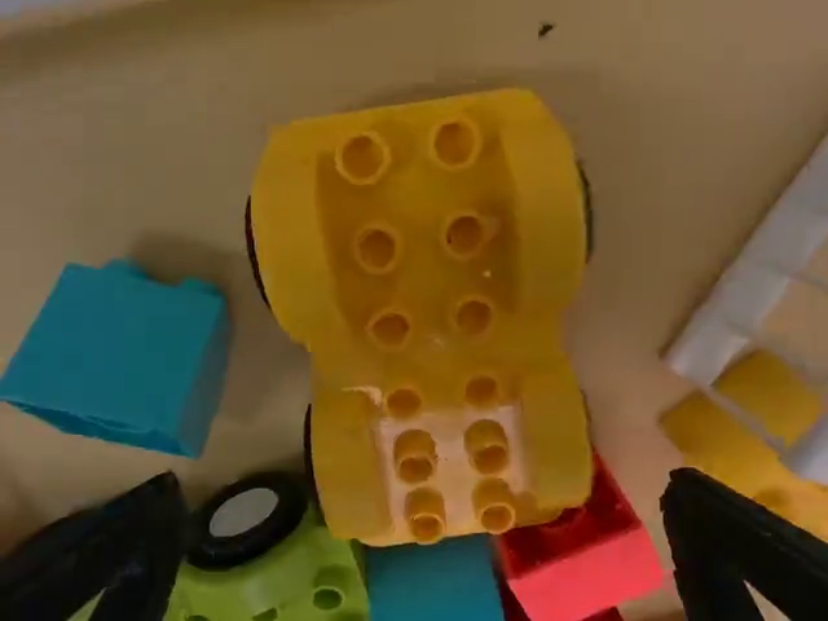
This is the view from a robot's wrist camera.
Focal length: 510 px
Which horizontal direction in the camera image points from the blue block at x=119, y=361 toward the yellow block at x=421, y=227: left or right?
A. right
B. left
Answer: A.
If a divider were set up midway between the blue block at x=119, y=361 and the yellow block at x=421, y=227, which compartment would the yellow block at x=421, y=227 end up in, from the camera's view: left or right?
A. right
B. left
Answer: A.
